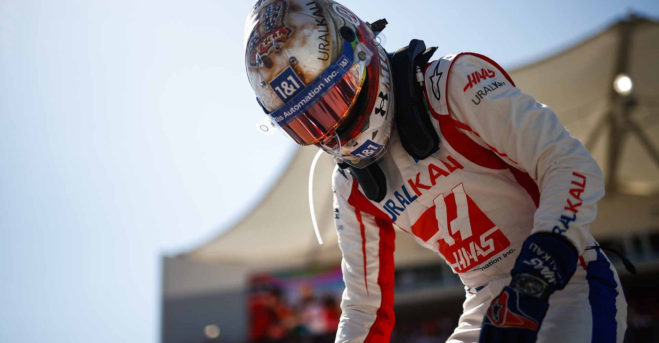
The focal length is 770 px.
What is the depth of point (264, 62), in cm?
146.9
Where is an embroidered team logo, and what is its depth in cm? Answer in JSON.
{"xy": [462, 232], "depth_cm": 146.2}
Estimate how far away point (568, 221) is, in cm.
120.7
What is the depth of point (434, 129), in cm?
144.8
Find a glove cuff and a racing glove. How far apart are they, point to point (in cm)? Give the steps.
Glove cuff: at (543, 264), depth ≈ 117.5 cm
Racing glove: at (530, 290), depth ≈ 116.5 cm
Gap in the image plane ≈ 4.4 cm
Depth gap = 117.5 - 116.5 = 1.0 cm
Straight-line distance = √(gap in the image plane² + depth gap²) = √(4.4² + 1.0²) = 4.5 cm
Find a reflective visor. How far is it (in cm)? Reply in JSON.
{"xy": [324, 98], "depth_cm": 146.2}
